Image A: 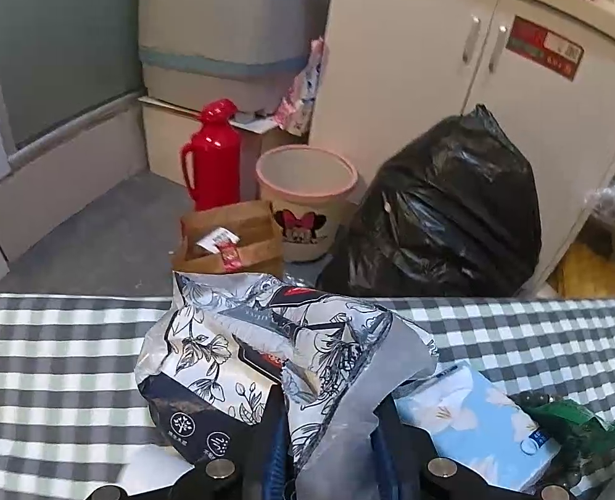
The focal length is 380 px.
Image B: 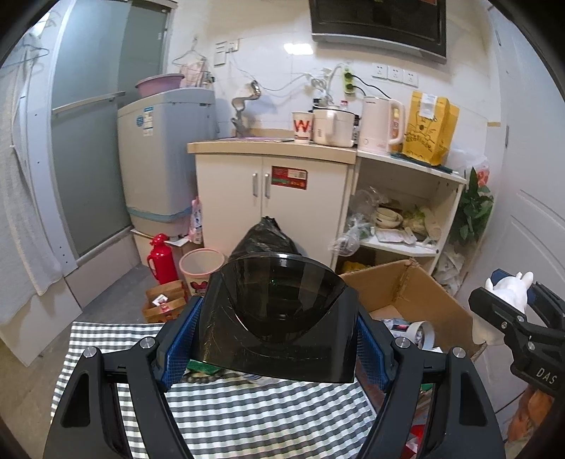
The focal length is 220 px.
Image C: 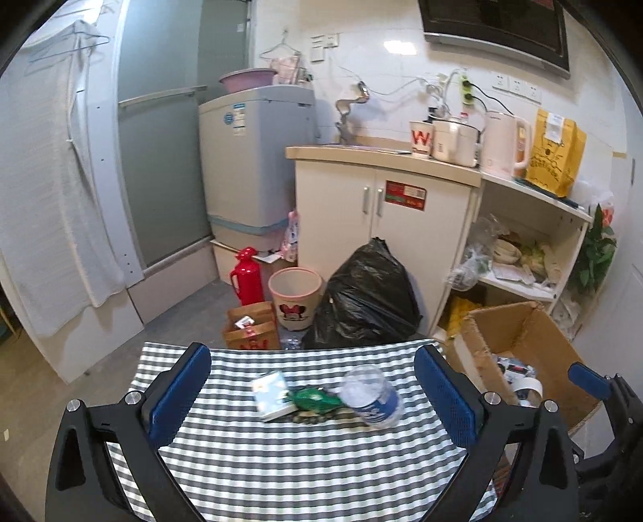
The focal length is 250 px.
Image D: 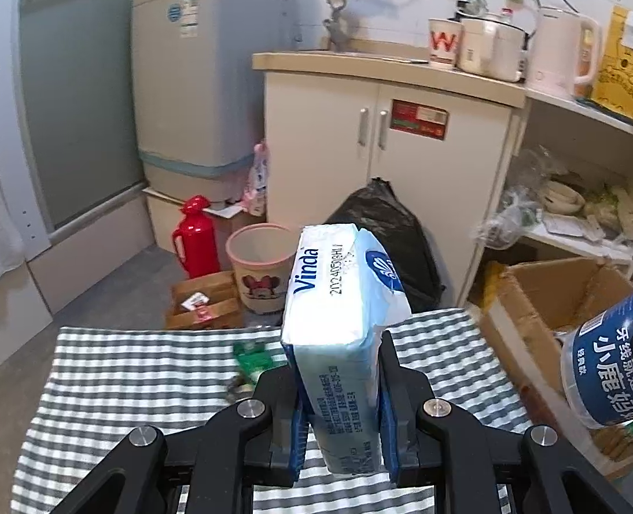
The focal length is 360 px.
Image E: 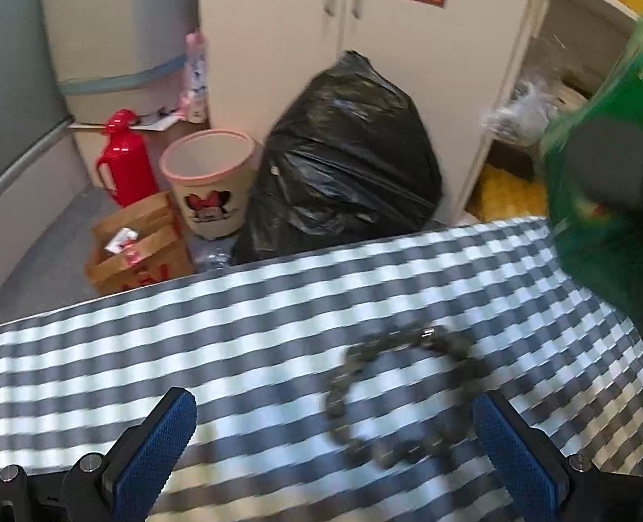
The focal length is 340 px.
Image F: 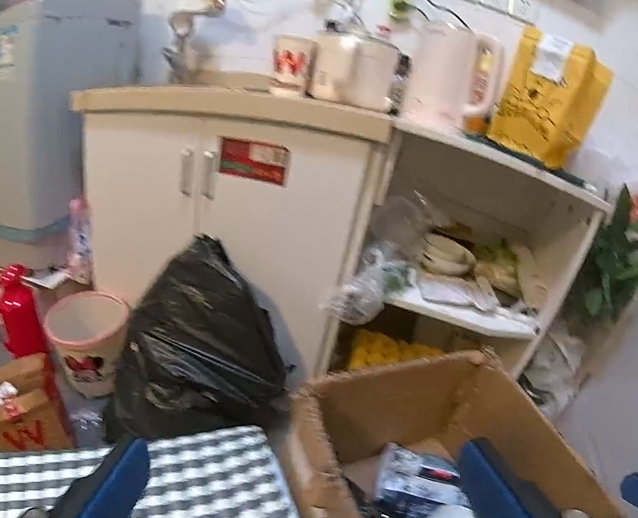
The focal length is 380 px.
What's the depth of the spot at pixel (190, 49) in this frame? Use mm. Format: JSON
{"value_mm": 1031}
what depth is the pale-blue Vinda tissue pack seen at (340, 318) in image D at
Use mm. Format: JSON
{"value_mm": 76}
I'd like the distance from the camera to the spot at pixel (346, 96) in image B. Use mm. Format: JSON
{"value_mm": 905}
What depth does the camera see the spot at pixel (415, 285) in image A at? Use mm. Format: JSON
{"value_mm": 712}
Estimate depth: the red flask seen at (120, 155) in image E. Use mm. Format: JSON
{"value_mm": 691}
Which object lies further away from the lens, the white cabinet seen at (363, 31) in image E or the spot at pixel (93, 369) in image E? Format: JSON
{"value": "white cabinet seen at (363, 31) in image E"}
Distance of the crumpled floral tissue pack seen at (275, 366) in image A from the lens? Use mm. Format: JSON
{"value_mm": 111}
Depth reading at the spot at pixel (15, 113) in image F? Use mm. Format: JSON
{"value_mm": 663}
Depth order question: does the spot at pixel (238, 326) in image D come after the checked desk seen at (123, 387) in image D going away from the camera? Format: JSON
{"value": true}
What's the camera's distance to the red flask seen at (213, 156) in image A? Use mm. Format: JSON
{"value_mm": 834}
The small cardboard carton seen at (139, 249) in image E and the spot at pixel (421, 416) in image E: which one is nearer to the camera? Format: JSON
{"value": "spot at pixel (421, 416) in image E"}
